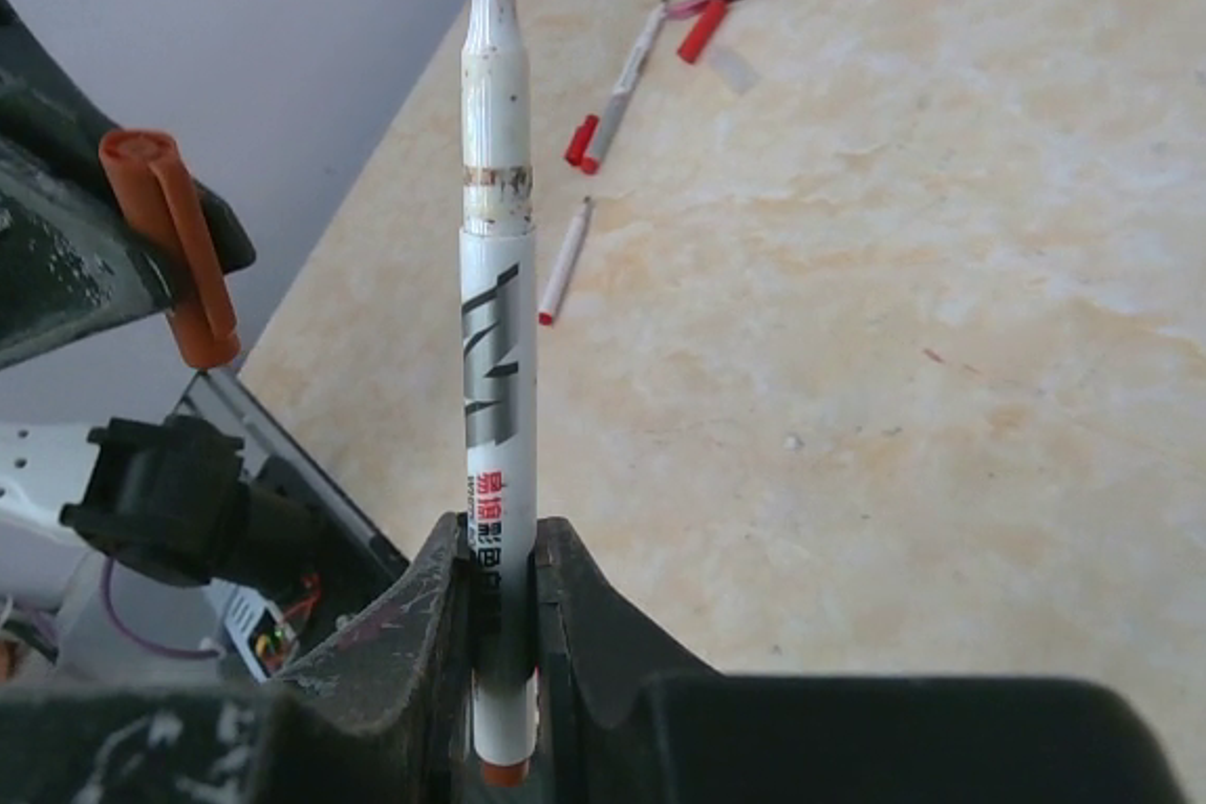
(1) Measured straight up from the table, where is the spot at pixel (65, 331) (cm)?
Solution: 27.9
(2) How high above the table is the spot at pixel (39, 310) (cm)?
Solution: 28.3
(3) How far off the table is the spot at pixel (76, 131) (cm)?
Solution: 29.2
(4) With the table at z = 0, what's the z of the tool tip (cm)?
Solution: 21.5
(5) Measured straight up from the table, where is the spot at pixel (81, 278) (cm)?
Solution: 28.3
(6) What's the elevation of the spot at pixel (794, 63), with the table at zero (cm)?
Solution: 0.0
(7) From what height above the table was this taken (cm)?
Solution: 32.3
